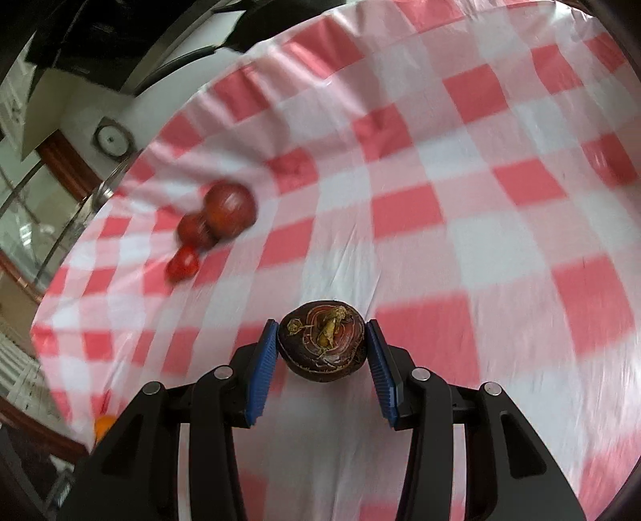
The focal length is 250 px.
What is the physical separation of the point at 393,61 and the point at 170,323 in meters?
0.374

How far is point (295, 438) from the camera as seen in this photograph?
0.116 m

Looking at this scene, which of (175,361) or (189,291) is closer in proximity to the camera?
(175,361)

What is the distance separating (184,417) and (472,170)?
250 mm

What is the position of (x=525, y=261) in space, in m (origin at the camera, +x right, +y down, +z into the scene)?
(0.123, -0.003, 0.111)

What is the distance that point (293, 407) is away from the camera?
0.130 meters

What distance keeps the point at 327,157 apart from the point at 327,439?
26.3 cm

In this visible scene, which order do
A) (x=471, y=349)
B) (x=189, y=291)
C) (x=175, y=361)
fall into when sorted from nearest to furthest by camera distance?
(x=471, y=349)
(x=175, y=361)
(x=189, y=291)

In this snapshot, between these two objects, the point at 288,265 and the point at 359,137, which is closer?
the point at 288,265

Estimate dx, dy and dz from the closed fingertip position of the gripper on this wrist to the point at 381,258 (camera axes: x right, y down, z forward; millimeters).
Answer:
(41, -42, 40)

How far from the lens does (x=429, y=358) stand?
113 millimetres

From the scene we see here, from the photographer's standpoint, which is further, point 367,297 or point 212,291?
point 212,291

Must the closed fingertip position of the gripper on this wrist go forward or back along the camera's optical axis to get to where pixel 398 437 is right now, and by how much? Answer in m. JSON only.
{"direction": "back", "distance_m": 0.035}

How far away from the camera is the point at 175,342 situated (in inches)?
8.97

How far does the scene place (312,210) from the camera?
0.818 ft

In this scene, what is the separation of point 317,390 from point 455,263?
0.114 meters

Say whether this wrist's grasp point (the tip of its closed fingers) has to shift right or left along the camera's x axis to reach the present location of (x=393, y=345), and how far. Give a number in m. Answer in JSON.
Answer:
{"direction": "right", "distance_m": 0.038}

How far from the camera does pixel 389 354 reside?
0.090 meters

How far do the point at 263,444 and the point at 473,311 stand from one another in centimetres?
14.6

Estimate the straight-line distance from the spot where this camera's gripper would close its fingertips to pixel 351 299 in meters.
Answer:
0.039

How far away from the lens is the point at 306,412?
0.408ft

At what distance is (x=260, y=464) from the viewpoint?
11.1cm

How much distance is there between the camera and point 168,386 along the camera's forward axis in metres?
0.191

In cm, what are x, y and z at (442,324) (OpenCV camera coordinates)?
(6.5, 3.2, 12.0)

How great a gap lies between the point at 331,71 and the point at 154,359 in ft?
1.213

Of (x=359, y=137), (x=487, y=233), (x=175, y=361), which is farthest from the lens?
(x=359, y=137)

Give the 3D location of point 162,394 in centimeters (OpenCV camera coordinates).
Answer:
(-5.4, 4.4, 6.3)
